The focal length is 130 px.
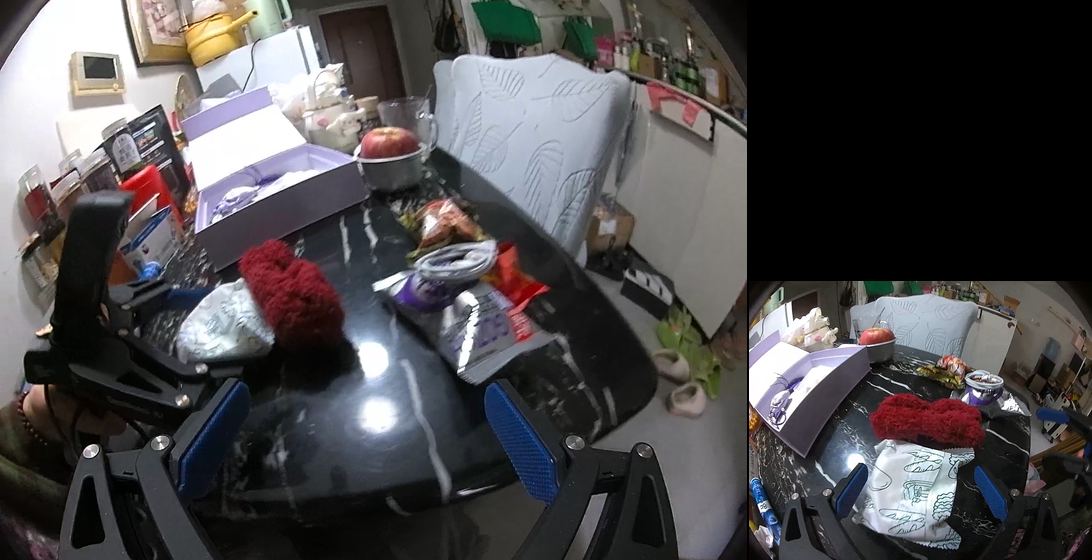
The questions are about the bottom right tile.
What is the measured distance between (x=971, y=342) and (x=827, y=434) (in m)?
1.58

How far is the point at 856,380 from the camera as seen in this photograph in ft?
0.72

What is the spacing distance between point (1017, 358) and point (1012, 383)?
1.768 feet

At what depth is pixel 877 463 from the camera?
0.09 m

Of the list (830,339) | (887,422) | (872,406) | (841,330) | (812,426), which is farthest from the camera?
(841,330)

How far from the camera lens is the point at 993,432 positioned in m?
0.17

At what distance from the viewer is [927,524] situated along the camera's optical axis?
69mm

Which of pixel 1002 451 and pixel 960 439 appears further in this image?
pixel 1002 451

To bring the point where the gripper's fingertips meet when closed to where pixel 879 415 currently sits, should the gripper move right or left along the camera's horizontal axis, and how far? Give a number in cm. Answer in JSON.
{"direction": "left", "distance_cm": 3.2}

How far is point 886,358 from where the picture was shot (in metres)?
0.26

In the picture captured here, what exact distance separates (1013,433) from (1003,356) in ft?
4.78

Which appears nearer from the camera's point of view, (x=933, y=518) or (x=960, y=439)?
(x=933, y=518)

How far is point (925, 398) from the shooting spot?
0.669ft

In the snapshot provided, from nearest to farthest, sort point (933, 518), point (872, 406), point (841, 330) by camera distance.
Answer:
point (933, 518)
point (872, 406)
point (841, 330)

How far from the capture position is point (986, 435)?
0.547 feet

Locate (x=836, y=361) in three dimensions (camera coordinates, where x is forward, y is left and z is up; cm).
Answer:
(24.7, 20.4, 15.7)

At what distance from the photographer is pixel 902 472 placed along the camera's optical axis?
0.09m

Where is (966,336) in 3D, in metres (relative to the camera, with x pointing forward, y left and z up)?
(0.361, -0.160, 0.309)

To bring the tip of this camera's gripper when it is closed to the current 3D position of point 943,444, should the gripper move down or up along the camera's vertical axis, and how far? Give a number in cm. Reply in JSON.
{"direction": "up", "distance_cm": 2.1}

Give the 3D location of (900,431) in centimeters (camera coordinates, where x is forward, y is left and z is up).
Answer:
(9.7, 1.4, -0.4)

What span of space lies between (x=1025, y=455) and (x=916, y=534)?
187 mm

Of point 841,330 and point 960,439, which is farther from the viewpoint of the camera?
point 841,330

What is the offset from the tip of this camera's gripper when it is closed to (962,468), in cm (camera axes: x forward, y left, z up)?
(0.7, -4.9, -1.3)

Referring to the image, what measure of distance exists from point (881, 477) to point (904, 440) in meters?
0.04

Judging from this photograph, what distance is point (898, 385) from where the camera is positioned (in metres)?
0.22

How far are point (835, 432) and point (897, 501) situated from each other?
0.13 meters

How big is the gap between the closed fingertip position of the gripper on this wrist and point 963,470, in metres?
0.05
